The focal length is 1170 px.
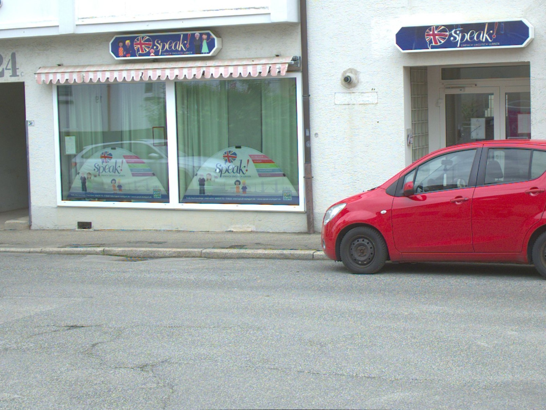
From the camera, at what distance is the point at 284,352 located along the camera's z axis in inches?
371

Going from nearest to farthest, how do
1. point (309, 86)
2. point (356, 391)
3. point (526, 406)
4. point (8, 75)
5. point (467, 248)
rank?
point (526, 406)
point (356, 391)
point (467, 248)
point (309, 86)
point (8, 75)

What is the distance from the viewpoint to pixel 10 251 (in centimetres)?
1867

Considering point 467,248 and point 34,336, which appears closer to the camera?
point 34,336

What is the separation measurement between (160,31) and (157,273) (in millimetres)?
5197

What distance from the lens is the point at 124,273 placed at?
15233 mm

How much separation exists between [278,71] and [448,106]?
2782 millimetres

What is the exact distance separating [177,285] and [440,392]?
21.1 feet

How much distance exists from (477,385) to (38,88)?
14.0 m

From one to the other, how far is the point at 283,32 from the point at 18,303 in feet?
23.5

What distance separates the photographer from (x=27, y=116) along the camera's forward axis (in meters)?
24.4

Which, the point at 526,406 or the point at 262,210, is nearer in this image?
the point at 526,406

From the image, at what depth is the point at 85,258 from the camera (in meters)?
17.6

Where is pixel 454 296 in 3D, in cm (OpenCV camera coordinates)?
(189, 94, 1218)

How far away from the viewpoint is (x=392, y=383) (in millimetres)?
8129

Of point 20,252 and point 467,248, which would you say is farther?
point 20,252

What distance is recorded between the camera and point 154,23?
18.8 m

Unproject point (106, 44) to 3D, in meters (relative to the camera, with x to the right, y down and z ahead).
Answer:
(-2.82, -2.69, 19.79)

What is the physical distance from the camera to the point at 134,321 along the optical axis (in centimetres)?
1134

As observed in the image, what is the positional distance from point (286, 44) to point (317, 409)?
11.4 metres

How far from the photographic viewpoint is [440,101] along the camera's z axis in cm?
1860

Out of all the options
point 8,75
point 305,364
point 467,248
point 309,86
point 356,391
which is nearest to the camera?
point 356,391

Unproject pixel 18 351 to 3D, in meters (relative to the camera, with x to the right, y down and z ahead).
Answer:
(-2.21, 1.26, 10.16)
